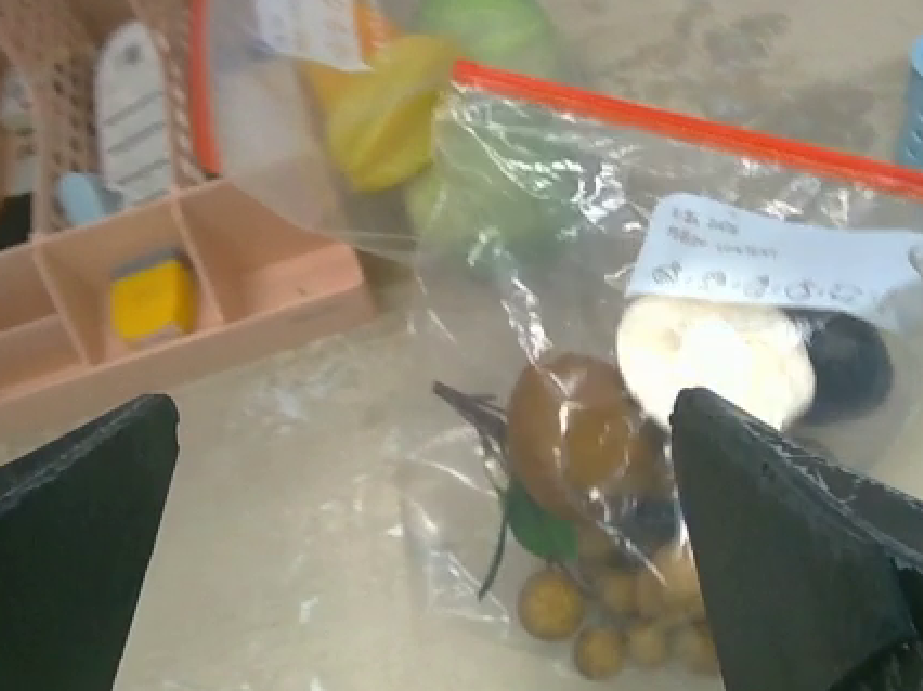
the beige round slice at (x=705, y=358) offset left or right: right 10.3 centimetres
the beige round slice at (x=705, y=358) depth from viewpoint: 33.4 centimetres
